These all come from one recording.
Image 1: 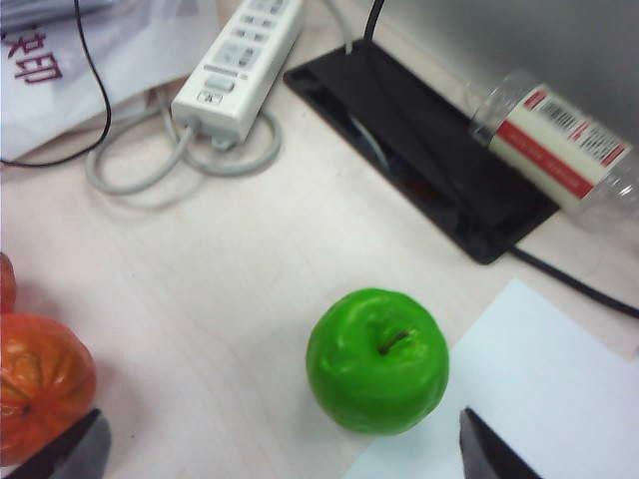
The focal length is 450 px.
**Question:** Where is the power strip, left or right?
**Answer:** left

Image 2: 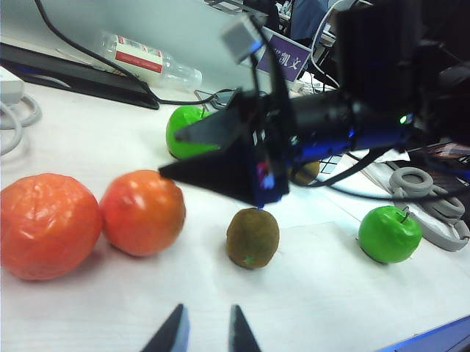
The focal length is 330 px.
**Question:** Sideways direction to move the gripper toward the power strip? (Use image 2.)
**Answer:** left

